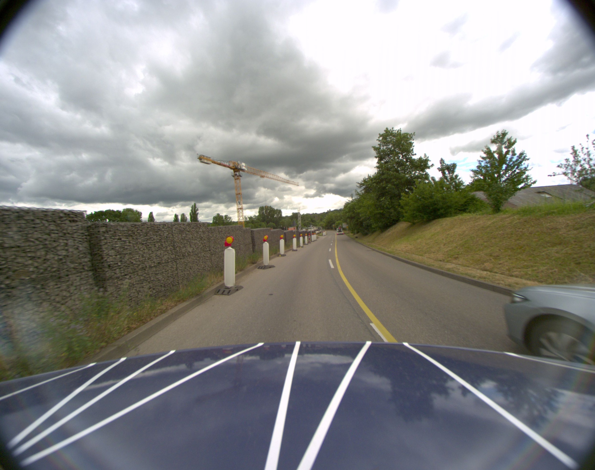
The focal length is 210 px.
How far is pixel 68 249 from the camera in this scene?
3315 millimetres

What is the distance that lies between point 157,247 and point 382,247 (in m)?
18.4

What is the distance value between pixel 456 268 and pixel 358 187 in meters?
36.9

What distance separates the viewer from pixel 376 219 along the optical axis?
27345 mm

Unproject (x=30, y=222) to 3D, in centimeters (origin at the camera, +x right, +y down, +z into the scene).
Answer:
(-384, -22, 299)

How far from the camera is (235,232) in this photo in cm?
1048

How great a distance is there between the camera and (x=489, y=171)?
1315 cm

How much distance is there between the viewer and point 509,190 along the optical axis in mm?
11556

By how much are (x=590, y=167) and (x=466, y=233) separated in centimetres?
546

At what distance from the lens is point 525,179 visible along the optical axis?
38.1 ft

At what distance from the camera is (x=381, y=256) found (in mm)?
14131

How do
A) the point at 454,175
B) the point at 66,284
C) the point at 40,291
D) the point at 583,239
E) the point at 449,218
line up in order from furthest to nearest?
the point at 454,175 > the point at 449,218 > the point at 583,239 > the point at 66,284 > the point at 40,291

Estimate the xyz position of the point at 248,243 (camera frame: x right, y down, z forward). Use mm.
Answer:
(-3070, 377, 12899)

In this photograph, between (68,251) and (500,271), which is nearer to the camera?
(68,251)

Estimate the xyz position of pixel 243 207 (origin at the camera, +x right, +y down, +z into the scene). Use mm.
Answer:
(-18942, -10312, 71879)

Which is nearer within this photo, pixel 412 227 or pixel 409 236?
pixel 409 236

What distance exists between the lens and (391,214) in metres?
26.0

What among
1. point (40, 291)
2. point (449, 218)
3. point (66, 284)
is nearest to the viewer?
point (40, 291)

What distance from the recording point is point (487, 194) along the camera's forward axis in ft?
40.4

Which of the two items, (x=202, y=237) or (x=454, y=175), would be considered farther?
(x=454, y=175)

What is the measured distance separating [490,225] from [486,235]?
120 cm

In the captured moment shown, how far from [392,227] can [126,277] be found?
88.3 ft

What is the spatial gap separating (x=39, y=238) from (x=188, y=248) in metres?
3.41
